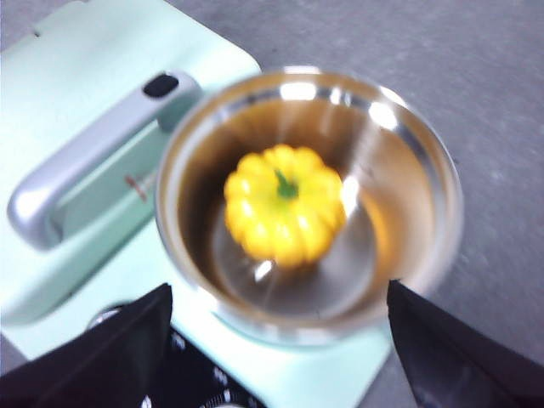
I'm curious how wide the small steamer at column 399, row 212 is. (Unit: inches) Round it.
6
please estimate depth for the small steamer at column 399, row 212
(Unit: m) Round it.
0.24
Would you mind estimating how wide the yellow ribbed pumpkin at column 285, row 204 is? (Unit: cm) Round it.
7
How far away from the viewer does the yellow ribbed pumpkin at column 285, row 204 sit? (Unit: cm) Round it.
23
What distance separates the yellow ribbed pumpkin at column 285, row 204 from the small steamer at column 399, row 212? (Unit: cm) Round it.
7
